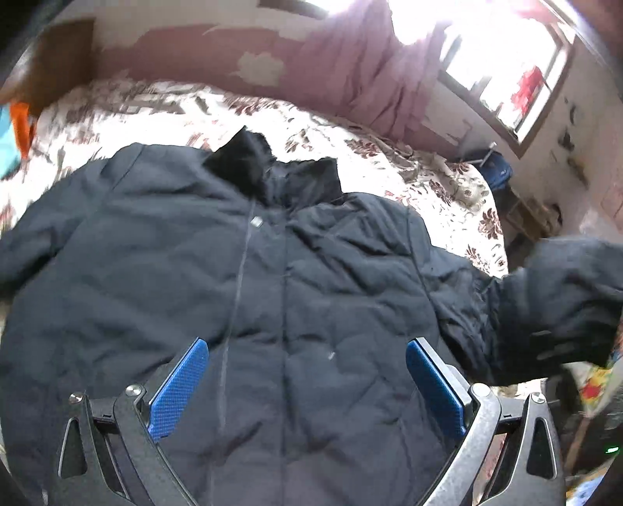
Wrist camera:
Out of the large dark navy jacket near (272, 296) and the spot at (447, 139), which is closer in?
The large dark navy jacket near (272, 296)
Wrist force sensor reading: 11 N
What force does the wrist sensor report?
11 N
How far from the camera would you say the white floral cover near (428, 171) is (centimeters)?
About 95.5cm
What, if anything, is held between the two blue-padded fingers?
Nothing
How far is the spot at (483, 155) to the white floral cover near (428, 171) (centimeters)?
About 47.4cm
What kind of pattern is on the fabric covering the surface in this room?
Floral, on white
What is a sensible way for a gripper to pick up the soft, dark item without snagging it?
Pinch a fabric fold gently
